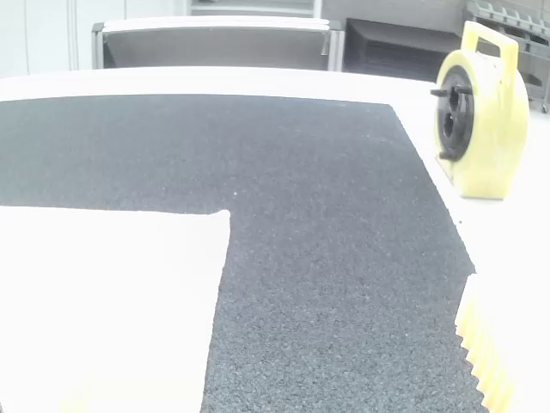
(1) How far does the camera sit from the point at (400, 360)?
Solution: 33.8 cm
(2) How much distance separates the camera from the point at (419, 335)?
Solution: 36.1 cm
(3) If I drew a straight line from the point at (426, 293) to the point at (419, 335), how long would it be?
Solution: 5.5 cm
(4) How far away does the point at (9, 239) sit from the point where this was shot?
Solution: 43.1 cm
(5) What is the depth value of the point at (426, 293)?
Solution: 40.6 cm
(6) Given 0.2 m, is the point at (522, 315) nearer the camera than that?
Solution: nope
